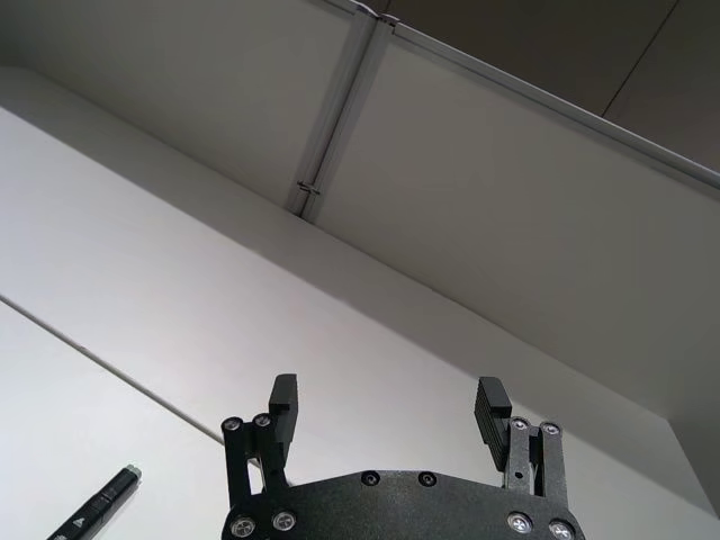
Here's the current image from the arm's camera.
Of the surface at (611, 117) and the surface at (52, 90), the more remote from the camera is the surface at (611, 117).
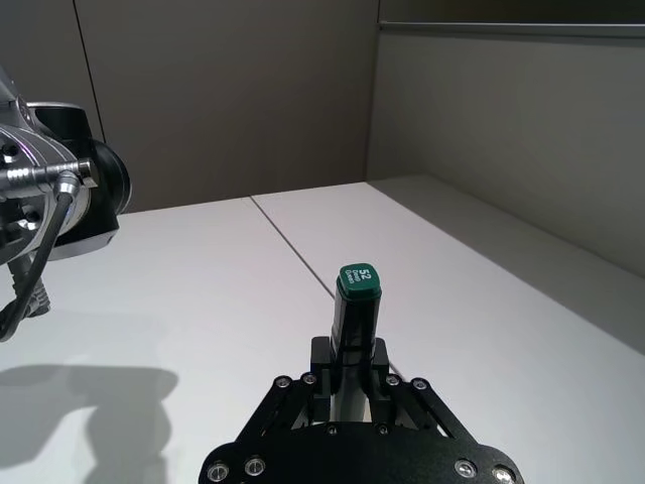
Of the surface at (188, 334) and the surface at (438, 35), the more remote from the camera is the surface at (438, 35).
